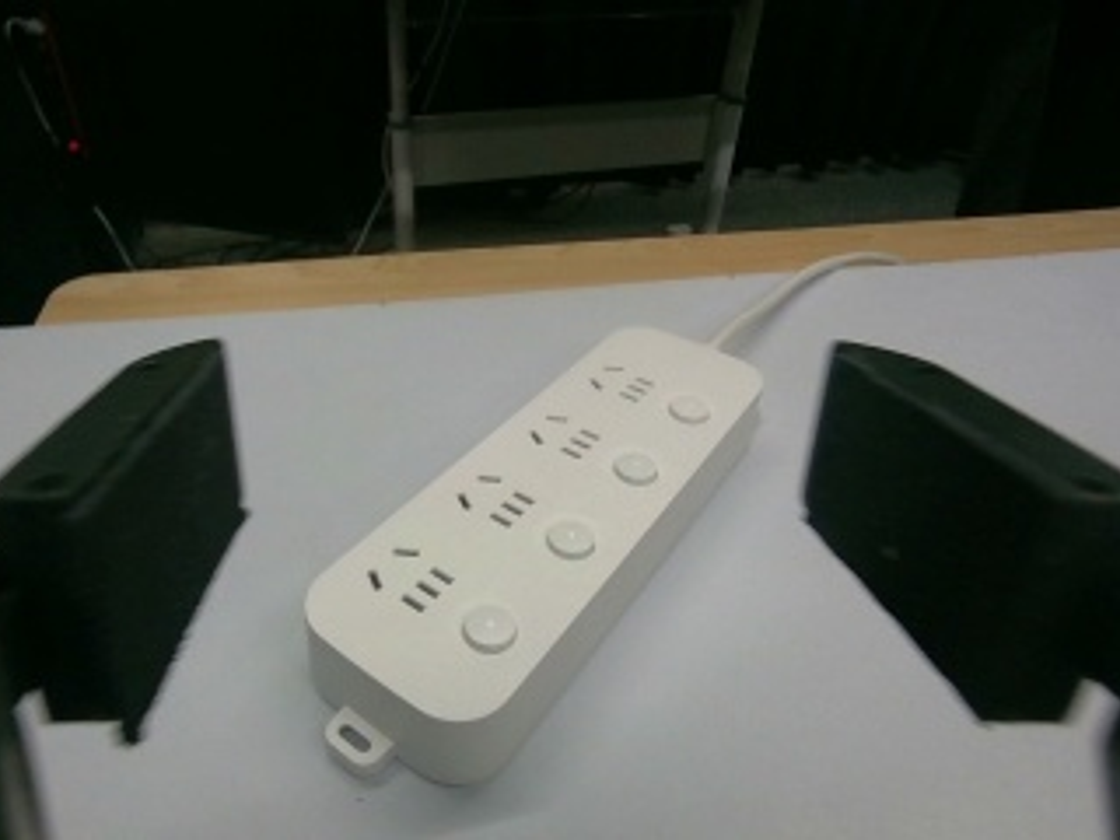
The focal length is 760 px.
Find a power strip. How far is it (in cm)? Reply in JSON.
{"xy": [467, 607], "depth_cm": 21.7}
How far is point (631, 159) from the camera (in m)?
1.831
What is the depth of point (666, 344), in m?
0.329
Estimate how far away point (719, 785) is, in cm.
20.8
